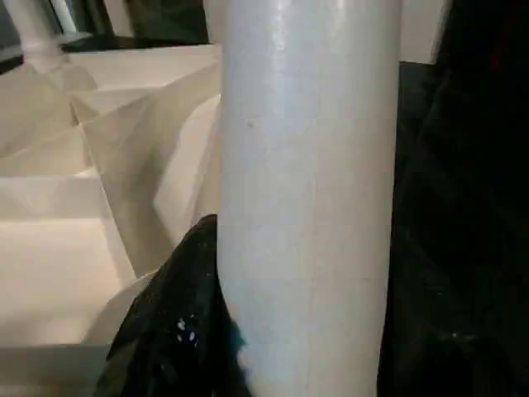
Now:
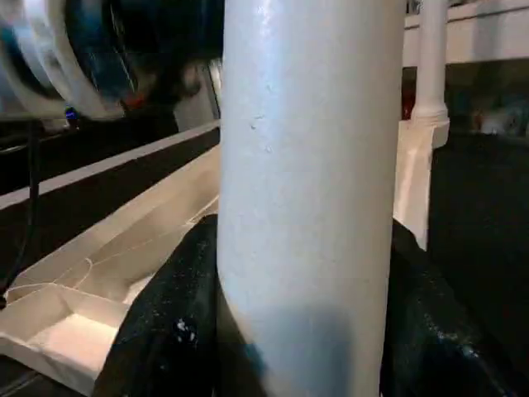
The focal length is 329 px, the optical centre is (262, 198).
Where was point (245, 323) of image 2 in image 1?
moved
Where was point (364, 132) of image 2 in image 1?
moved
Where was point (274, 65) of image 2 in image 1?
moved
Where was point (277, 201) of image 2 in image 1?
moved
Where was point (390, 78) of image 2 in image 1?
on the gripper
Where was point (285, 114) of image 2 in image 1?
moved
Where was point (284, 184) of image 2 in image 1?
moved
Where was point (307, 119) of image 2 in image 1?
moved
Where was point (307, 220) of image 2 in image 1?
moved
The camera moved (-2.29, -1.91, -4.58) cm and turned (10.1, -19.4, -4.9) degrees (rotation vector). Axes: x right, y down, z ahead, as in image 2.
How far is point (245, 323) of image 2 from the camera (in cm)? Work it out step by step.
Same point in image 1: it moved, so can't triangulate
Depth by eye ≈ 6.9 cm
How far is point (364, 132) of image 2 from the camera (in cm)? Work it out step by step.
Same point in image 1: it moved, so can't triangulate
Depth by eye ≈ 6.5 cm
